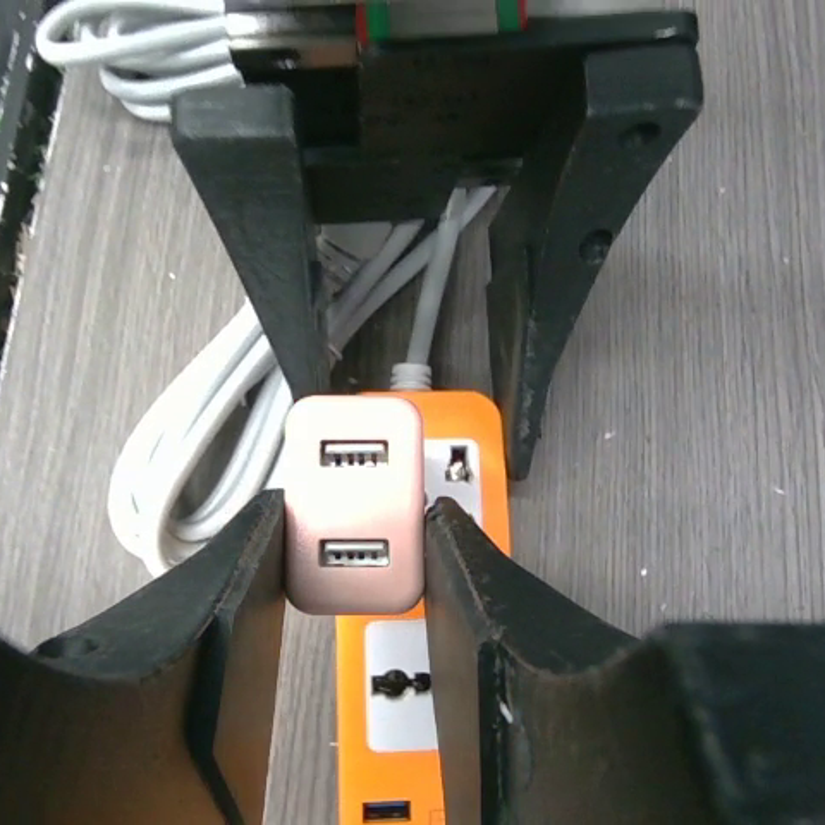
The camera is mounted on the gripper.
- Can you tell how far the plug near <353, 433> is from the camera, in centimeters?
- 13.5 centimeters
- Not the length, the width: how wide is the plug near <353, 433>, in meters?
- 0.025 meters
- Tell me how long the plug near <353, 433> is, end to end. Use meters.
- 0.039 meters
